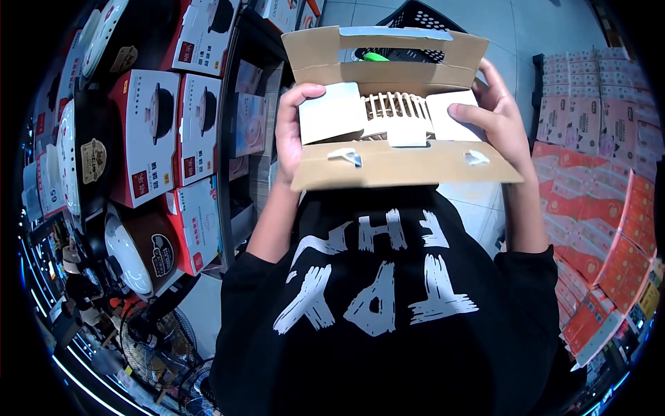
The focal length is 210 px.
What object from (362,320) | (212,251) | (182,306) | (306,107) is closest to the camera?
(362,320)

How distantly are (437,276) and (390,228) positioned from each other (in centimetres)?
10.2

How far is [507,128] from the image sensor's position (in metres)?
0.16

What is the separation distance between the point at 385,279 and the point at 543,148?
1587 mm

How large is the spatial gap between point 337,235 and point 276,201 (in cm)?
9.9

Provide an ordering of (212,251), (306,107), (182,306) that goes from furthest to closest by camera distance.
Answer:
(182,306) > (212,251) > (306,107)

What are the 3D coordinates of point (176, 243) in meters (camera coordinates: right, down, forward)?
(-0.389, 0.077, 0.375)

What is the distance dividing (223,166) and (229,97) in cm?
18.7

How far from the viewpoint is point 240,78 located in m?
0.58

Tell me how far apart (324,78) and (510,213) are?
295 millimetres

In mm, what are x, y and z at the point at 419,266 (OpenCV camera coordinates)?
(82, 63, 220)

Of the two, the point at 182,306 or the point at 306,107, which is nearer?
the point at 306,107

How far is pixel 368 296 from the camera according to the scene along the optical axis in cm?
19.9

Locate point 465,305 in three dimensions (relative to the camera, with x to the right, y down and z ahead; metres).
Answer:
(0.118, 0.094, 0.169)

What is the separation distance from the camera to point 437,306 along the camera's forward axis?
17.5 centimetres

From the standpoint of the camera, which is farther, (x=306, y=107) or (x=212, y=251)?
(x=212, y=251)

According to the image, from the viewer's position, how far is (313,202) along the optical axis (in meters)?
0.39

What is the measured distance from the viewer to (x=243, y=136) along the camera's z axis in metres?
0.61

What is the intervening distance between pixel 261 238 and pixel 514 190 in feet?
1.20

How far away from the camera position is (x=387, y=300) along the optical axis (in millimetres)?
193

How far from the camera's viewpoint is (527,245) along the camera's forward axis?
231 millimetres

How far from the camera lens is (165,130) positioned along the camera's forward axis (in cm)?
26.8
